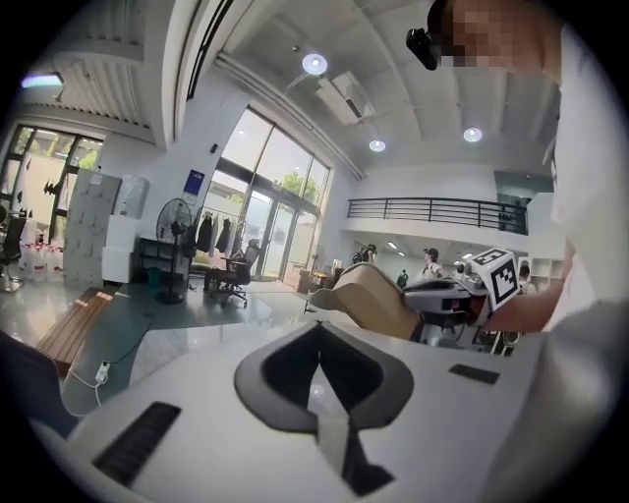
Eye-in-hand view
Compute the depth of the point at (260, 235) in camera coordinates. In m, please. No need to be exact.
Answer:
3.9m
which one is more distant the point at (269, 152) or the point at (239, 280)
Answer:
the point at (269, 152)
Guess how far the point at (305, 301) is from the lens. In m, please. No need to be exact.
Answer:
3.3m
